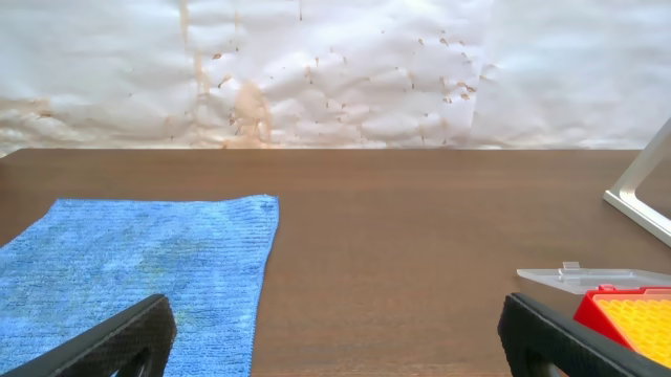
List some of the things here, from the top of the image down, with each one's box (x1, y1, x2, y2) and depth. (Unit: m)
silver metal stand: [604, 118, 671, 246], 0.450 m
blue towel: [0, 196, 279, 377], 0.351 m
red and yellow box: [573, 285, 671, 368], 0.231 m

